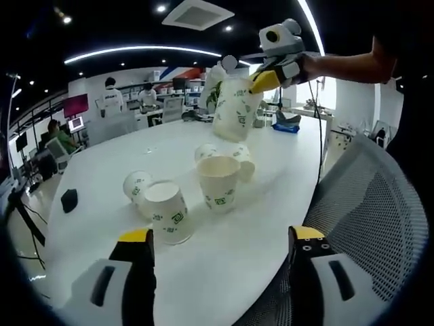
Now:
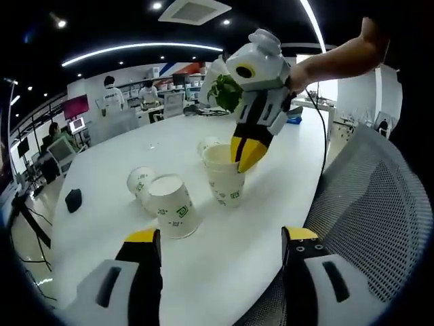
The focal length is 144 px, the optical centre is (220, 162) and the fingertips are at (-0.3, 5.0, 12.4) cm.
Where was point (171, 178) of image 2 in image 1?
[167, 184]
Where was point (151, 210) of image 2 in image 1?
[146, 215]
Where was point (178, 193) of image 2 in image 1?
[173, 200]
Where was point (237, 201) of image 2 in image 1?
[232, 207]
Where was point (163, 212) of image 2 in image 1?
[158, 218]
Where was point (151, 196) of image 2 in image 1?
[147, 201]
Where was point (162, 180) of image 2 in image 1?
[158, 187]
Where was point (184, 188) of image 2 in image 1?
[180, 195]
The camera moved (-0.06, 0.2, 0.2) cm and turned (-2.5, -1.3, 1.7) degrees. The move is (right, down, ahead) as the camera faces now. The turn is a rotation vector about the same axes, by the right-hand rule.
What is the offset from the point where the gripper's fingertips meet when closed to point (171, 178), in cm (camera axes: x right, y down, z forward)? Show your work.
Same point in image 1: (167, 184)
Lens distortion: small
Without the rotation = (167, 184) rotated by (2.5, 1.3, -1.7) degrees = (172, 179)
Parallax in x = 172 - 171 = 1 px, too small to triangulate
Estimated depth ~ 20.2 cm
Right of the camera ~ -7.2 cm
Down from the camera ~ 2.3 cm
Offset = (right, down, depth) - fingertips = (-7.2, 2.3, 20.2) - (-0.3, 5.0, 12.4) = (-6.9, -2.7, 7.8) cm
Between the fingers? no
